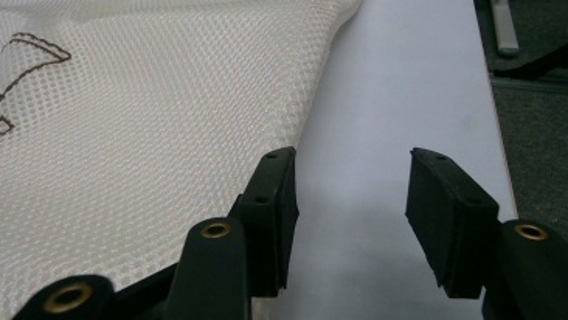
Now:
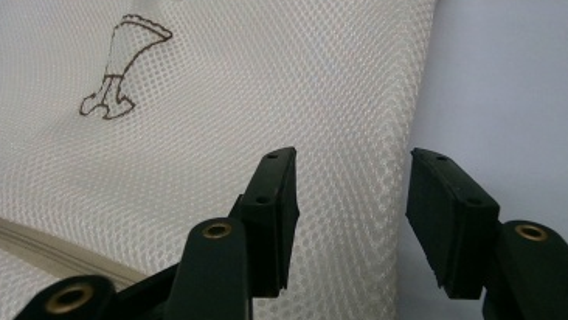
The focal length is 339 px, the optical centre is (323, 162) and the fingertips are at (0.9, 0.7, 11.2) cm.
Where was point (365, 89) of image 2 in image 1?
[253, 106]
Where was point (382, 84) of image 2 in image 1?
[267, 101]
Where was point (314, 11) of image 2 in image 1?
[215, 36]
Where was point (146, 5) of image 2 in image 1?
[43, 25]
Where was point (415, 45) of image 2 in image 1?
[302, 66]
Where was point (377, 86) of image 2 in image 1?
[263, 103]
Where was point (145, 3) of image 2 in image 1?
[41, 23]
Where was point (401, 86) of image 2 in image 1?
[283, 102]
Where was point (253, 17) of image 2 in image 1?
[157, 41]
